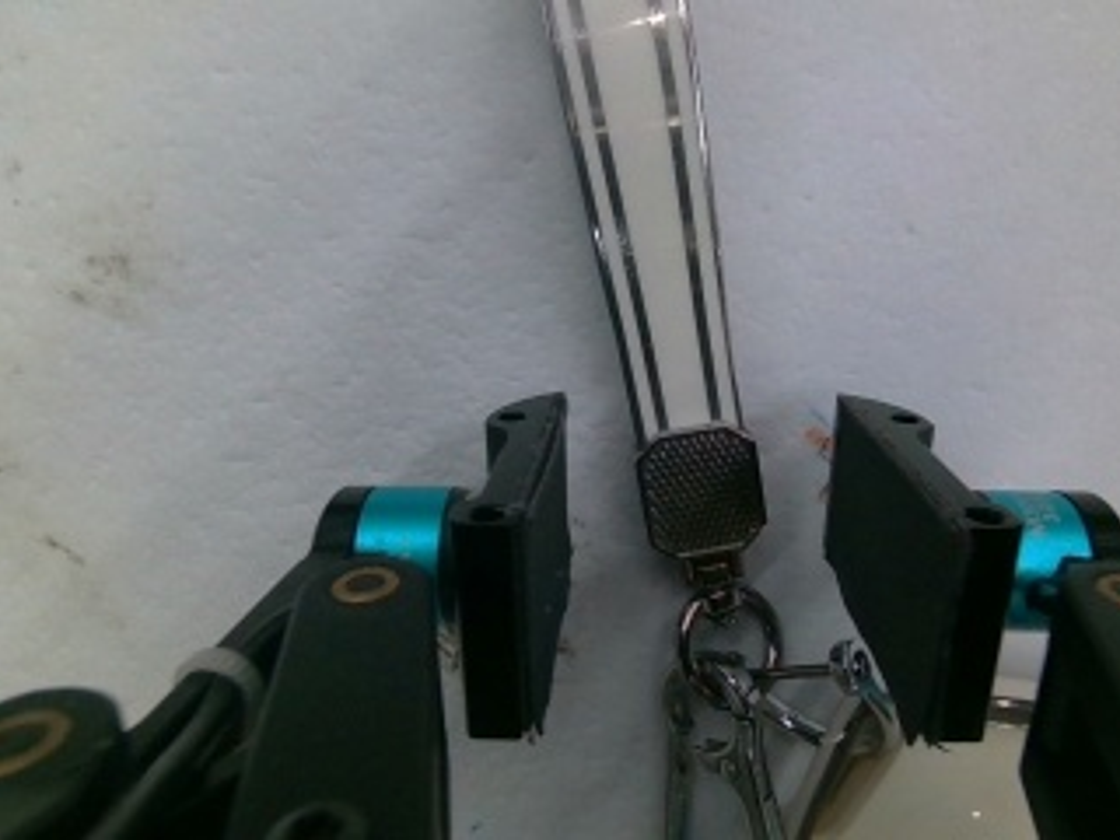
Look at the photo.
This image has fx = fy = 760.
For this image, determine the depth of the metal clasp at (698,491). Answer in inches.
4.0 in or so.
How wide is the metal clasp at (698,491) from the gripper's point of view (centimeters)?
1.6 cm or so.
